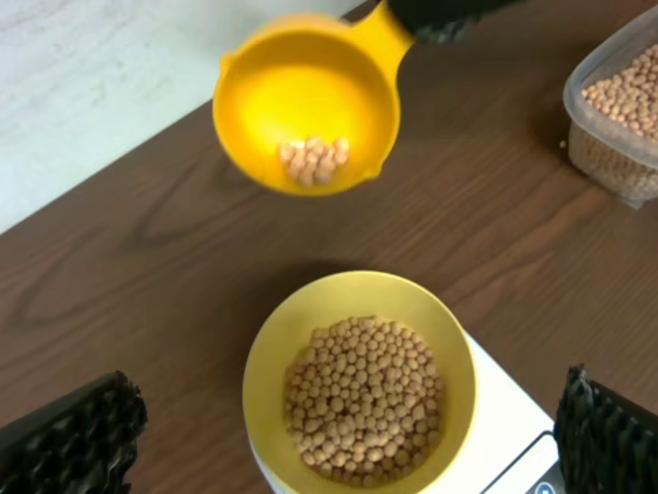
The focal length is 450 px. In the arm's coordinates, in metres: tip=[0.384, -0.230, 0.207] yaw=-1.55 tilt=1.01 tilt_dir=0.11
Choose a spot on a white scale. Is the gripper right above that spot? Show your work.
White scale: pixel (505, 464)
Spot straight below the gripper: (392, 472)
Offset right in the image: about 0.063 m
Offset up in the image: about 0.007 m
Image right, in the arm's axes = (cos(yaw), sin(yaw)) = (cos(-1.55), sin(-1.55)) = (0.021, -1.000)
Image up, in the arm's axes = (-sin(yaw), cos(yaw)) = (1.000, 0.021)
Move = offset right * image right + offset up * image up = 0.063 * (0.021, -1.000) + 0.007 * (1.000, 0.021) = (0.008, -0.063) m
Goal = tip + move = (0.384, -0.230) + (0.008, -0.063) = (0.392, -0.293) m
Length of the move = sqrt(0.008^2 + (-0.063)^2) = 0.064 m
Lined up (within 0.02 m)? 0.064 >= 0.02, so no
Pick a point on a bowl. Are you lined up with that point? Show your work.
Bowl: pixel (348, 294)
Spot straight below the gripper: (392, 472)
Offset right in the image: about -0.021 m
Offset up in the image: about 0.094 m
Image right, in the arm's axes = (cos(yaw), sin(yaw)) = (cos(-1.55), sin(-1.55)) = (0.021, -1.000)
Image up, in the arm's axes = (-sin(yaw), cos(yaw)) = (1.000, 0.021)
Move = offset right * image right + offset up * image up = -0.021 * (0.021, -1.000) + 0.094 * (1.000, 0.021) = (0.094, 0.023) m
Goal = tip + move = (0.384, -0.230) + (0.094, 0.023) = (0.478, -0.207) m
Length of the move = sqrt(0.094^2 + 0.023^2) = 0.097 m
Lined up (within 0.02 m)? 0.097 >= 0.02, so no
